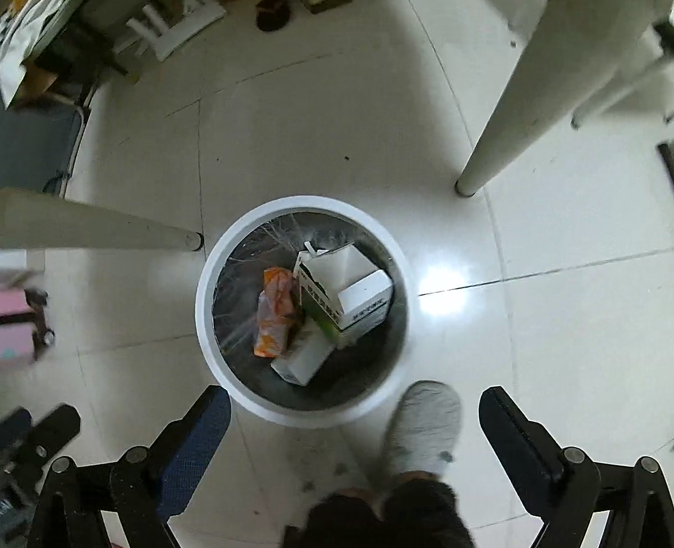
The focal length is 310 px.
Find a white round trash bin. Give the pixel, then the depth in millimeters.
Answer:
(204, 307), 308 millimeters

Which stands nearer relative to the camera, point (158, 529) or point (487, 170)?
point (158, 529)

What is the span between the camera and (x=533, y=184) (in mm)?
454

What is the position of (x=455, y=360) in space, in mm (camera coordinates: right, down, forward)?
(202, 147, 491)

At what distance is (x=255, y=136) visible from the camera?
559mm

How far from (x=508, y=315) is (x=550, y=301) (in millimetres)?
86

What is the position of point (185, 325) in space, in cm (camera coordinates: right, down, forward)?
(-31.2, 9.9, 58.2)

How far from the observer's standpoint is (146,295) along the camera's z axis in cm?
60.8

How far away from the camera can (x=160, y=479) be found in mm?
59

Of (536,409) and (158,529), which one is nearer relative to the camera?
(158,529)

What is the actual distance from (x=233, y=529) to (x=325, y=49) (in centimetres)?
113.3

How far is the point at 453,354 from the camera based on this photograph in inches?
19.38

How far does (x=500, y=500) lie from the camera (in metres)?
0.45

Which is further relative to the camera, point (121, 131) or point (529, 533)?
point (121, 131)

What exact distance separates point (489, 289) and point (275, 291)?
0.35 metres

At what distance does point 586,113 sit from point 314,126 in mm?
556

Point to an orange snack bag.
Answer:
(274, 320)

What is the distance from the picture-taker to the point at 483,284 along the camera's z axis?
49.0cm

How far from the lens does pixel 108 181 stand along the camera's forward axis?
26.01 inches
